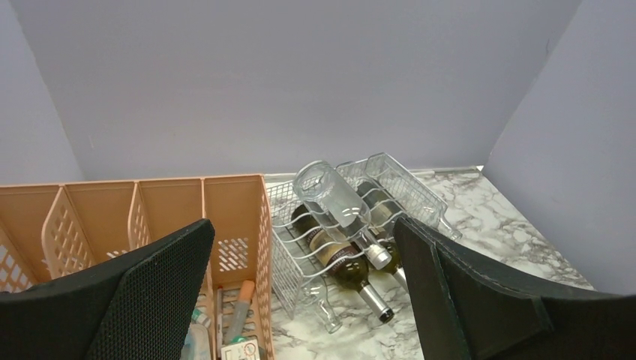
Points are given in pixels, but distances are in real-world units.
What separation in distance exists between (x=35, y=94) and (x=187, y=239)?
0.681 m

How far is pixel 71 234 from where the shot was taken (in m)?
0.408

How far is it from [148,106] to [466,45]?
763mm

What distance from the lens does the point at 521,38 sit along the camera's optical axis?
2.741 ft

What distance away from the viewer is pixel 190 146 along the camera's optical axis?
0.785m

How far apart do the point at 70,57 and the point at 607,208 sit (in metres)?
1.213

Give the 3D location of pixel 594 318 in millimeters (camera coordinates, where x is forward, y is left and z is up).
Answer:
(47, -40, -20)

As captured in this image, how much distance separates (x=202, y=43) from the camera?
0.645 m

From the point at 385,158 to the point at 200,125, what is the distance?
0.443 meters

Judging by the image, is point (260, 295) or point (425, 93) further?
point (425, 93)

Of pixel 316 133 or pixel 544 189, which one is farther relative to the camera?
pixel 544 189

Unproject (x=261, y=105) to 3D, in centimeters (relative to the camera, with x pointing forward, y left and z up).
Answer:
(76.6, 14.1, 18.5)

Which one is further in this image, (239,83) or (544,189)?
(544,189)

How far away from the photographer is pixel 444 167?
3.543 ft

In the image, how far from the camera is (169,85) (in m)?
0.680

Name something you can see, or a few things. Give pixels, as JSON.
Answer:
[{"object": "orange plastic mesh organiser", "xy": [232, 202]}]

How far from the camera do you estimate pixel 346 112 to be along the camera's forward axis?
0.843 m

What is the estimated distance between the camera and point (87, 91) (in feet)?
2.115
